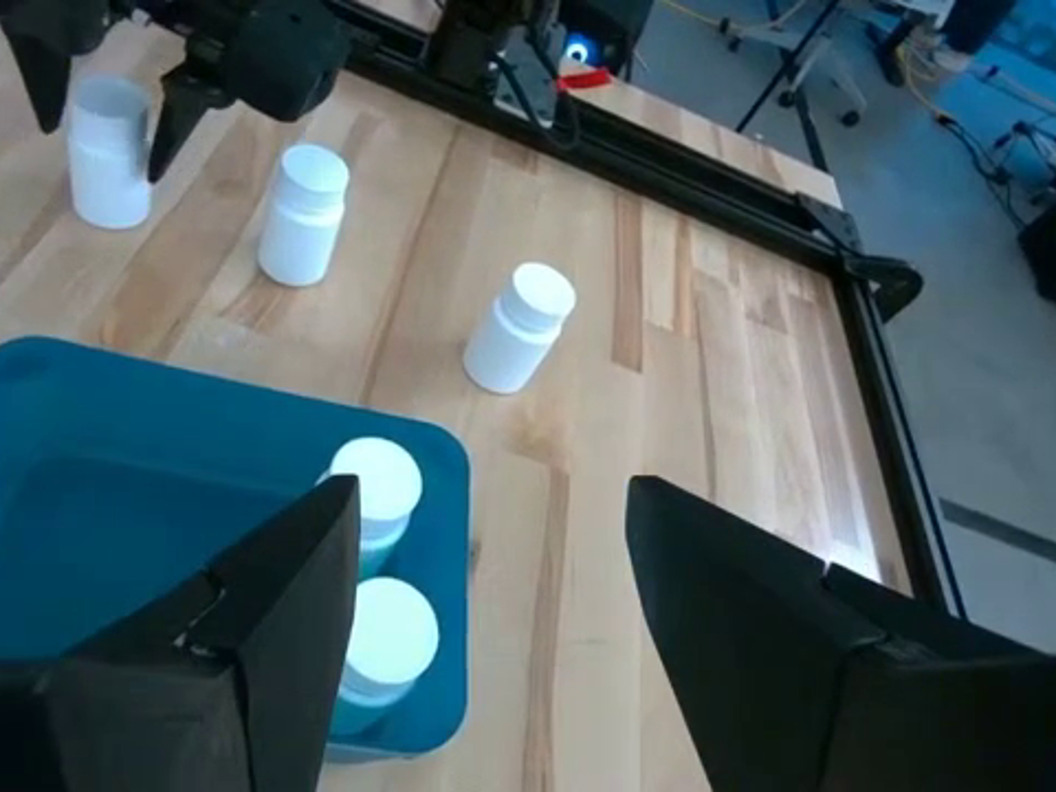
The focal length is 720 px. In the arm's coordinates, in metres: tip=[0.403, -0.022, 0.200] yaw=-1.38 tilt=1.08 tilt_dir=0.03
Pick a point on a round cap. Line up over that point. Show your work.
Round cap: pixel (394, 636)
Where the gripper would land: (307, 790)
Error right in the picture ≈ 0.015 m
Error up in the picture ≈ 0.034 m
Picture right, in the arm's axes = (cos(yaw), sin(yaw)) = (cos(-1.38), sin(-1.38)) = (0.190, -0.982)
Picture up, in the arm's axes = (-sin(yaw), cos(yaw)) = (0.982, 0.190)
Move = error right × picture right + error up × picture up = 0.015 × (0.190, -0.982) + 0.034 × (0.982, 0.190) = (0.036, -0.008) m
Goal = tip + move = (0.403, -0.022) + (0.036, -0.008) = (0.439, -0.030) m
Distance to move = √(0.036² + (-0.008)²) = 0.037 m
Lined up already (within 0.02 m)? 0.037 ≥ 0.02, so no
